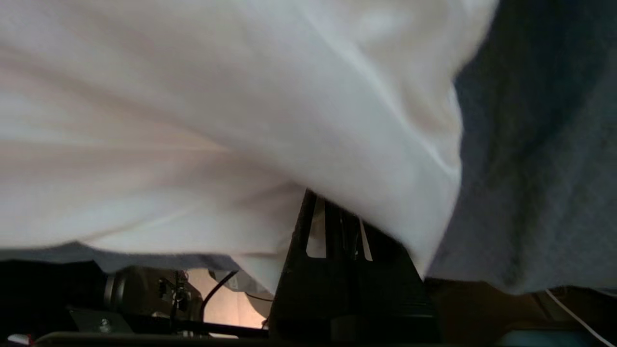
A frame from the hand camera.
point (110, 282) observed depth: 389 mm
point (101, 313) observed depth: 337 mm
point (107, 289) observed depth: 385 mm
